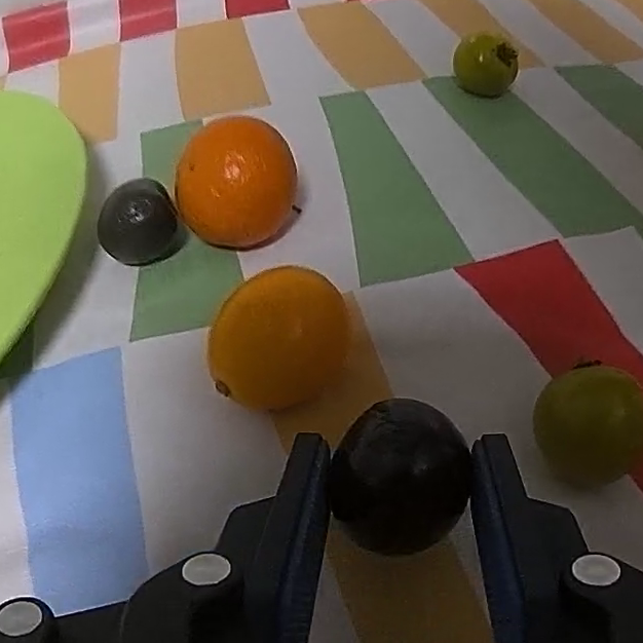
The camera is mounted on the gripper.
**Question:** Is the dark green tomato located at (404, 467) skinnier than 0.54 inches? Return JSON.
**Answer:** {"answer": false}

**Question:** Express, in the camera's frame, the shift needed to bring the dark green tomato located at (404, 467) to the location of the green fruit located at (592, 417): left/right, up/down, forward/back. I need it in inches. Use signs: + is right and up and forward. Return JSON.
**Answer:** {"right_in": 1.6, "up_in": 0.1, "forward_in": 1.0}

